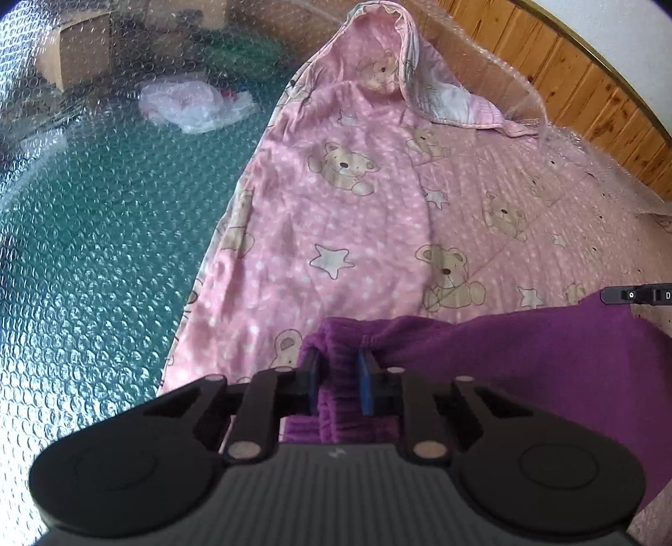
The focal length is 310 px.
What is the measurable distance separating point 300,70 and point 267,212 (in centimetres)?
18.1

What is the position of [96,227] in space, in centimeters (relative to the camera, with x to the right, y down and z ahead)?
(-17.6, -4.3, 17.5)

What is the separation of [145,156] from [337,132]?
6.98 inches

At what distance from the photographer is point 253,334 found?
0.518ft

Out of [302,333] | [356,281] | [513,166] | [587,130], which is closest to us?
[302,333]

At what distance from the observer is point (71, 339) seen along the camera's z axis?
138mm

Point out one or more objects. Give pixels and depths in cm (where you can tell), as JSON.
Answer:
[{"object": "pink quilt", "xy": [336, 218], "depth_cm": 22.2}, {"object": "crumpled white bag", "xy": [193, 105], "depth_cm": 24.9}, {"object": "wooden panel wall", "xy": [588, 84]}, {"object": "cardboard box", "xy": [80, 50]}, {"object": "purple garment", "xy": [546, 361]}]

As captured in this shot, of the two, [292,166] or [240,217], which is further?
[292,166]

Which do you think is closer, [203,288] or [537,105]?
[203,288]

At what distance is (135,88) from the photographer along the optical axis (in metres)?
0.21

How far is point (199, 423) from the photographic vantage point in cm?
6.6

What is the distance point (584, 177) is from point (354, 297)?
558 mm

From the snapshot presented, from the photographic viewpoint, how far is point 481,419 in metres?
0.07

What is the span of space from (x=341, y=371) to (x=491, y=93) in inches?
18.27

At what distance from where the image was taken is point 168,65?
22.6cm

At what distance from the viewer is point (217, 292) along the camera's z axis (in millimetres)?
167

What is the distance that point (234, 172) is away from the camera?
0.23 meters

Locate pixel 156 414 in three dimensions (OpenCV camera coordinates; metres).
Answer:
(-0.050, 0.035, 0.070)
